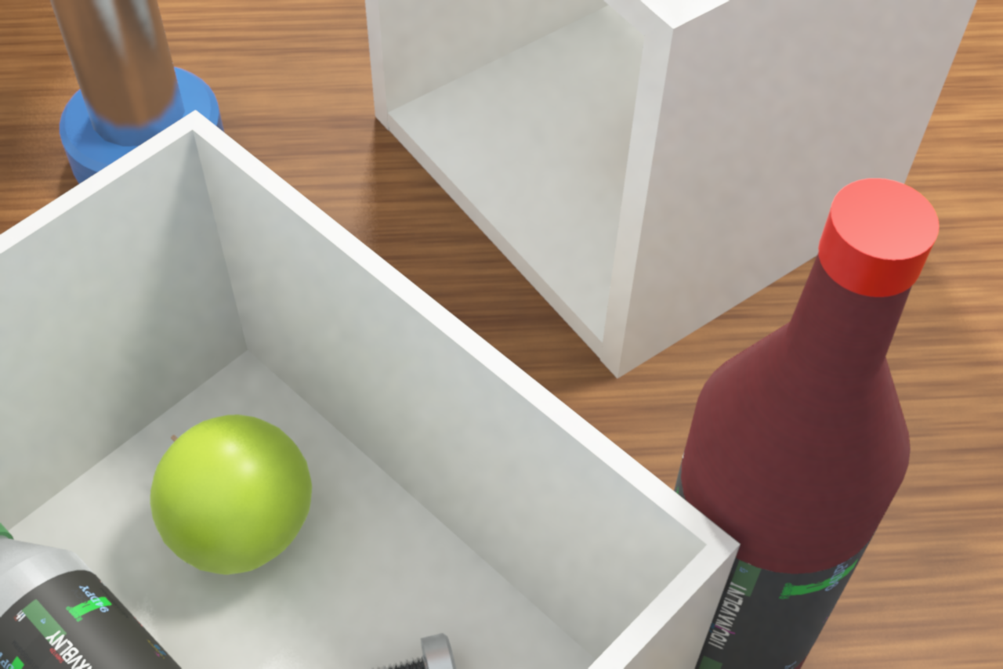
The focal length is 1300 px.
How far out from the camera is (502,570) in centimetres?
61.9

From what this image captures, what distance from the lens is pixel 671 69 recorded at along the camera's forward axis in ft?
1.697

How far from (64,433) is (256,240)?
5.39 inches

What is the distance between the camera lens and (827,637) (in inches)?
24.09

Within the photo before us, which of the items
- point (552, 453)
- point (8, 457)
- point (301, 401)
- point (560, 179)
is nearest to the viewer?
point (552, 453)

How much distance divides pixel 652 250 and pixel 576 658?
194 mm

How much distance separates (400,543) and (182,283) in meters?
0.164

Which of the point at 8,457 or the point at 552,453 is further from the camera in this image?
the point at 8,457

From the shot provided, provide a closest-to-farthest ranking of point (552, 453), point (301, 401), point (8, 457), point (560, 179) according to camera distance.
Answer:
point (552, 453)
point (8, 457)
point (301, 401)
point (560, 179)

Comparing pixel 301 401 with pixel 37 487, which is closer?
pixel 37 487

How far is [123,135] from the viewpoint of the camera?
2.403 ft

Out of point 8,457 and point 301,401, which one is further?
point 301,401

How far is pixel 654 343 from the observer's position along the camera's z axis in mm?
693

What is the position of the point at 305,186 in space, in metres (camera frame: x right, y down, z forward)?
(-0.116, -0.088, 0.771)

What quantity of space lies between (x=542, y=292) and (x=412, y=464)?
0.150m

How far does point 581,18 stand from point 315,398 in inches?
12.92

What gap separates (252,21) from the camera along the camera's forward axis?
854 mm

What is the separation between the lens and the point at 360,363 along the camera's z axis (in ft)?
1.931

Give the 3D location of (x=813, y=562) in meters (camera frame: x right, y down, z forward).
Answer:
(0.110, 0.081, 0.460)

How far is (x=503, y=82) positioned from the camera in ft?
2.636

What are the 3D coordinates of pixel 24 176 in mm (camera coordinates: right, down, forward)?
(-283, -94, 772)

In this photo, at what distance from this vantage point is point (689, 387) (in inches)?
27.26
